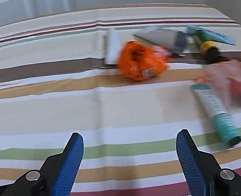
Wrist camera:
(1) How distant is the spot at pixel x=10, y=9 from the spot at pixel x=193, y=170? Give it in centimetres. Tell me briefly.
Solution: I'd say 80.0 centimeters.
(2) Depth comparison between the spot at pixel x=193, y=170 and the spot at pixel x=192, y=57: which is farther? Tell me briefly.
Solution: The spot at pixel x=192, y=57 lies farther out.
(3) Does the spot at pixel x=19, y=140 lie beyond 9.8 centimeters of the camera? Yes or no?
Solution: Yes.
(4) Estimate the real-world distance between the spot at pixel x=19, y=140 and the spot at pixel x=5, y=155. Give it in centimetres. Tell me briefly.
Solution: Close to 2.0 centimeters.
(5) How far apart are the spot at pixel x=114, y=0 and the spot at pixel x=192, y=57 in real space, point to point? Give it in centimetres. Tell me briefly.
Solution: Roughly 55.1 centimeters in a straight line.
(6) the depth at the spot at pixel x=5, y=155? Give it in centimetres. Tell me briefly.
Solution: 15.6 centimeters.
